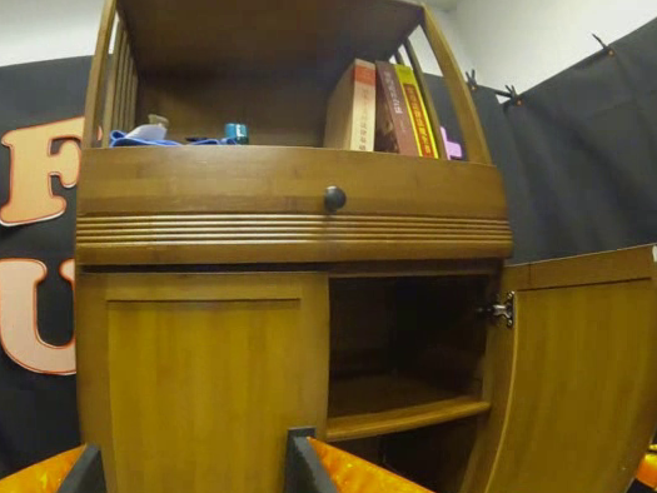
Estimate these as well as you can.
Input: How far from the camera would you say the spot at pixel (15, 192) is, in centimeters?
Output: about 75.0cm
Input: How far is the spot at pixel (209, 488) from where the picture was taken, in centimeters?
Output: about 37.5cm
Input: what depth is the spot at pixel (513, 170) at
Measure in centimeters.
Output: about 133.3cm
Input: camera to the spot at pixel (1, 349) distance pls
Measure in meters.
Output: about 0.683m
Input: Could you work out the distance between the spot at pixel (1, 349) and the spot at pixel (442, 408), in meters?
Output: about 0.952m
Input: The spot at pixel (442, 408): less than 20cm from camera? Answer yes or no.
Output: no
